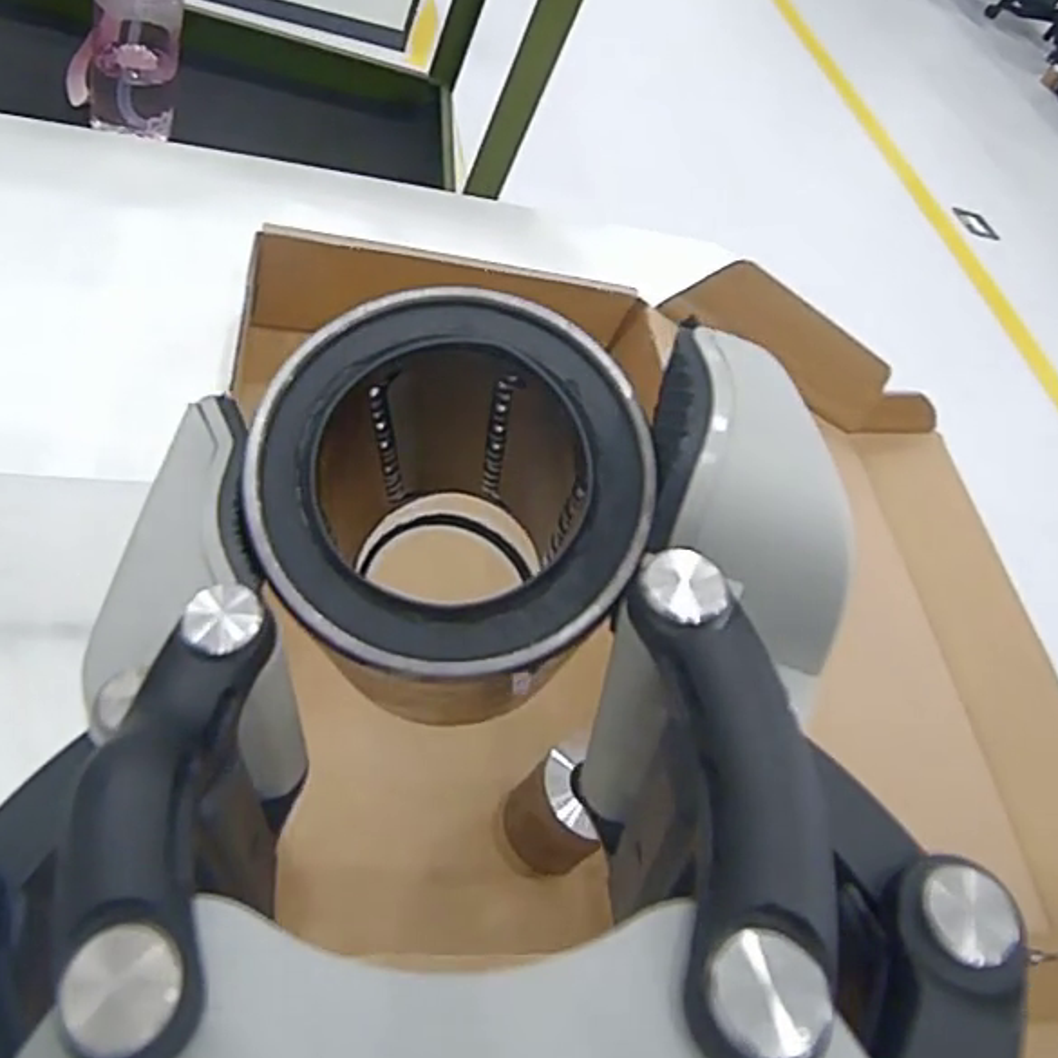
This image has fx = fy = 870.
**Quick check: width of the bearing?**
Approximately 2.0 in

